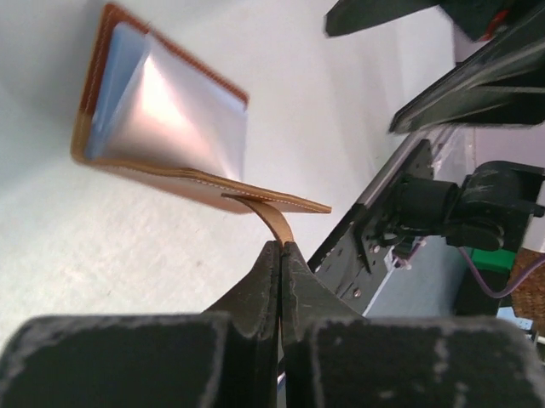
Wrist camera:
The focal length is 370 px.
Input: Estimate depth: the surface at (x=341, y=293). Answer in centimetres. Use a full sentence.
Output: From the lens, the surface at (x=341, y=293) is about 38.9 cm away.
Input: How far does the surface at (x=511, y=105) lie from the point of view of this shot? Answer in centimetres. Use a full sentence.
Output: The surface at (x=511, y=105) appears at a camera distance of 17.6 cm.
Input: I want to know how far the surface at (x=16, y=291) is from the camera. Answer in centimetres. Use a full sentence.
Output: Judging by eye, the surface at (x=16, y=291) is 17.4 cm from the camera.
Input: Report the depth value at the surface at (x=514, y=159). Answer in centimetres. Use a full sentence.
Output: The surface at (x=514, y=159) appears at a camera distance of 64.9 cm.
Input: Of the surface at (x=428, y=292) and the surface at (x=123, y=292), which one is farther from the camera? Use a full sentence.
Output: Of the pair the surface at (x=123, y=292) and the surface at (x=428, y=292), the one farther out is the surface at (x=428, y=292).
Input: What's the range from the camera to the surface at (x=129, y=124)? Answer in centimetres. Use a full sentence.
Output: The distance between the lens and the surface at (x=129, y=124) is 16.5 cm.
